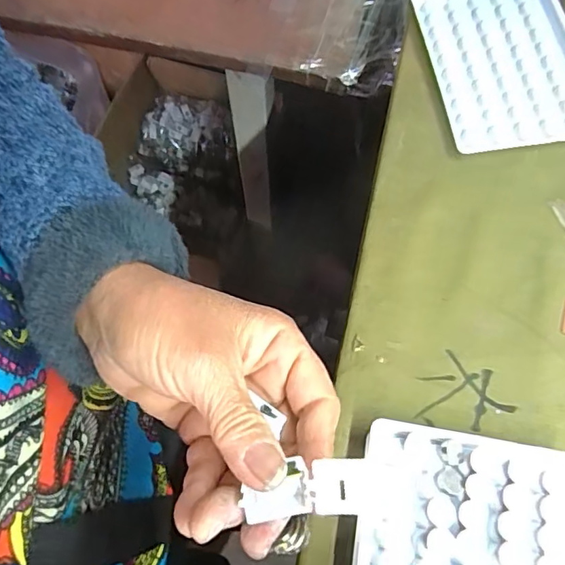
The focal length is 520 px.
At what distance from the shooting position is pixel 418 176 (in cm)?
30.0

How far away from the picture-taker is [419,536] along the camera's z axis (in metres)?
0.231

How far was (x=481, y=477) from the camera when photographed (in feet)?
0.768

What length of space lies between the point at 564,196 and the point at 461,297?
8.7cm

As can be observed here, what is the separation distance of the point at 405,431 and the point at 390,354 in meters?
0.040

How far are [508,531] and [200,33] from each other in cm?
37.9

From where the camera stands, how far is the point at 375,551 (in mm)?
230

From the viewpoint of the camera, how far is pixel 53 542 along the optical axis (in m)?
0.274

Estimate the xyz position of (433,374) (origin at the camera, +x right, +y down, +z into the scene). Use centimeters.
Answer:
(7.6, 4.6, 26.4)

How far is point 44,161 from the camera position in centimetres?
27.1

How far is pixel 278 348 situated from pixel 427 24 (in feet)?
0.813

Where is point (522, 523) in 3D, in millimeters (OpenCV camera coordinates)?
(102, 102, 226)

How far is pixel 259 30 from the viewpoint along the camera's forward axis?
1.309 feet

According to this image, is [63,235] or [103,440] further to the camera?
[103,440]

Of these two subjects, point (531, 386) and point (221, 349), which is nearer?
point (221, 349)

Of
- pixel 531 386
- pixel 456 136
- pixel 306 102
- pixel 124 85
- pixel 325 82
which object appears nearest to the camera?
pixel 531 386

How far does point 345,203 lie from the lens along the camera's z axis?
0.900 metres

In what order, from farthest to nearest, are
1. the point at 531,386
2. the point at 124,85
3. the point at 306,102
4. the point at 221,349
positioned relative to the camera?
the point at 124,85 > the point at 306,102 > the point at 531,386 > the point at 221,349

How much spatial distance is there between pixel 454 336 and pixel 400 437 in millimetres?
63

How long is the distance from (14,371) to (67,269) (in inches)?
2.54

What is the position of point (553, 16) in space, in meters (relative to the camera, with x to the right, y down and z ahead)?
(0.177, -0.175, 0.331)

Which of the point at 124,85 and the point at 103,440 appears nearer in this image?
the point at 103,440

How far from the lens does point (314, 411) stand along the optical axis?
0.723 ft
